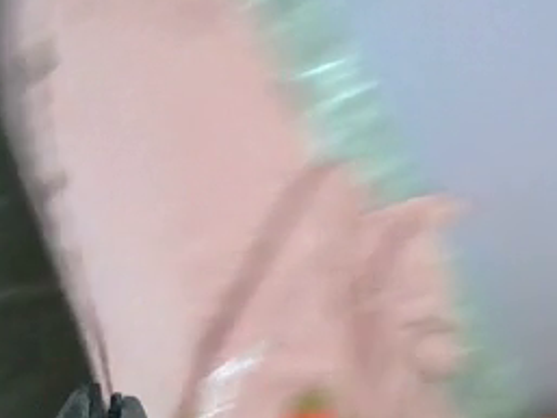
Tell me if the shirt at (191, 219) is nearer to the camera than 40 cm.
no

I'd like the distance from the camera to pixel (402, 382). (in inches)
26.7 in or so.

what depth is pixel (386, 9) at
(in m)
I'd estimate 0.612 m.

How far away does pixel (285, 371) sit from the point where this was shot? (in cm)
That's 56.2 cm.

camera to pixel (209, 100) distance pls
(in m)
Close to 0.520 m.

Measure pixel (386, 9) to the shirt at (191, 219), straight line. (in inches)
Straight line: 8.5 in.

